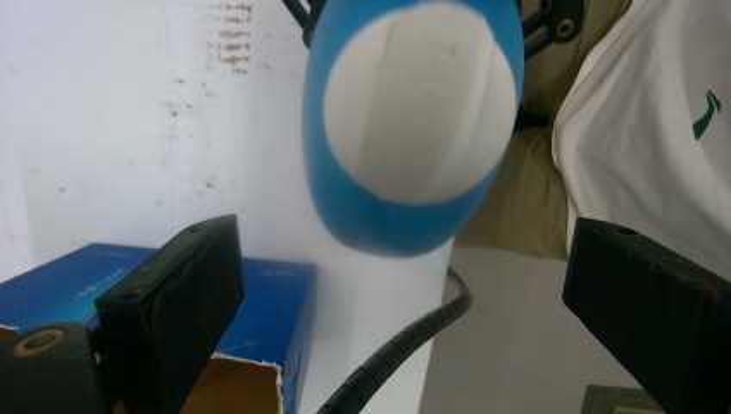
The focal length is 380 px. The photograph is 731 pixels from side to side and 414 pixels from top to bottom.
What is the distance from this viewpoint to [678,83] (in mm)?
370

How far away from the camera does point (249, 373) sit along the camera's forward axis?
365mm

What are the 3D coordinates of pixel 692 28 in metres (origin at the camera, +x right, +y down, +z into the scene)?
(0.322, -0.177, 0.368)

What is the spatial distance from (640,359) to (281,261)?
14.06 inches

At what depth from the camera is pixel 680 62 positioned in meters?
0.370

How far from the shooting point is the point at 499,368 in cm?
117.7

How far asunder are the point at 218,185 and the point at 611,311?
1.204 feet

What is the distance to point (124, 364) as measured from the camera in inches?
2.48

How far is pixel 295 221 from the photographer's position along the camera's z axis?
39.0 cm

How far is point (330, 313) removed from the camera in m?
0.417

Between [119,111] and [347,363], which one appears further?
[347,363]

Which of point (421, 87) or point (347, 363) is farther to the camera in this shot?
point (347, 363)

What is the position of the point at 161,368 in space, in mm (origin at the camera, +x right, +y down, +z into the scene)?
(-36, 28, 65)

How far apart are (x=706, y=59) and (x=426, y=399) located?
1154mm

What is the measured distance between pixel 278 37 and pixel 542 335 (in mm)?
1150

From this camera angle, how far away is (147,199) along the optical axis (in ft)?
1.268

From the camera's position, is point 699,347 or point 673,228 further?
point 673,228

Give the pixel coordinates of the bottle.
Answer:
(414,130)
